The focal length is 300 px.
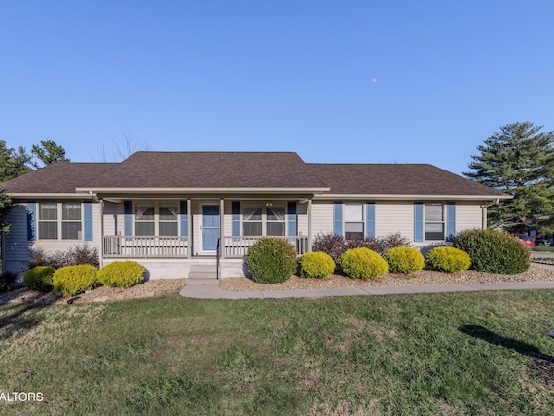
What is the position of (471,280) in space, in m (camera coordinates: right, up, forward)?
(5.89, -2.19, 9.35)

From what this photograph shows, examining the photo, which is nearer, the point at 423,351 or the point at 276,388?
the point at 276,388

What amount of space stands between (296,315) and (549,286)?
7339 millimetres

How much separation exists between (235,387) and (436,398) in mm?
2296

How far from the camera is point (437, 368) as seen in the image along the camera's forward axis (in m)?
4.08

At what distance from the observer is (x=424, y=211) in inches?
491

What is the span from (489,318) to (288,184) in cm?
628

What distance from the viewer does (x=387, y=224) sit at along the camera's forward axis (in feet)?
40.9

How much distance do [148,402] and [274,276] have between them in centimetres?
576

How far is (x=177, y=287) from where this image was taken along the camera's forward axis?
851 centimetres

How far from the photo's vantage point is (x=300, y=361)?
4.24 meters

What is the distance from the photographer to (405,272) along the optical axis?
31.9 ft

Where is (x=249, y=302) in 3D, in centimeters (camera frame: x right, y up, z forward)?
(-65, -221, 702)

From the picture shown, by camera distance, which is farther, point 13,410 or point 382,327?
point 382,327

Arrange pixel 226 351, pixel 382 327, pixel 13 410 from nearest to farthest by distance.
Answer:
pixel 13 410 → pixel 226 351 → pixel 382 327

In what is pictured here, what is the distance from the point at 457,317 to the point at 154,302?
6.53m

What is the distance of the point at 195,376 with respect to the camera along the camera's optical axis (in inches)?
151

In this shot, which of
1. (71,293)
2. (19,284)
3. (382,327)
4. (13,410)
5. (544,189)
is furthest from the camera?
(544,189)

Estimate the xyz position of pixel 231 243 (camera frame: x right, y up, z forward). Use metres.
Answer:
(-1.73, -1.32, 11.22)

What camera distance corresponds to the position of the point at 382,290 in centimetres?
810

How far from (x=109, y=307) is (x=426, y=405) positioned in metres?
6.51

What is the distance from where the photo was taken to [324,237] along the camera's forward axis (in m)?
11.6

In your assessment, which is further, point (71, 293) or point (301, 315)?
point (71, 293)
